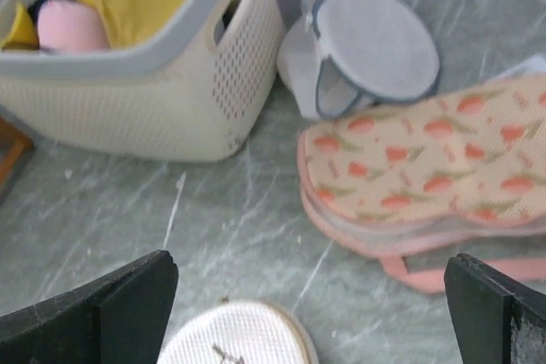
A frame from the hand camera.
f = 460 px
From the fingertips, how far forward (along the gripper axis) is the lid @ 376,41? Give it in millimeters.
402
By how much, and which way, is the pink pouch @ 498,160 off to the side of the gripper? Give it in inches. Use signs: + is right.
+7.0
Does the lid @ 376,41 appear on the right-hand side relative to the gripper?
Yes.
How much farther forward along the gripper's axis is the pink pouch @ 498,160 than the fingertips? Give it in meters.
0.252
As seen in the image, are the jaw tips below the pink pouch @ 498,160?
Yes.
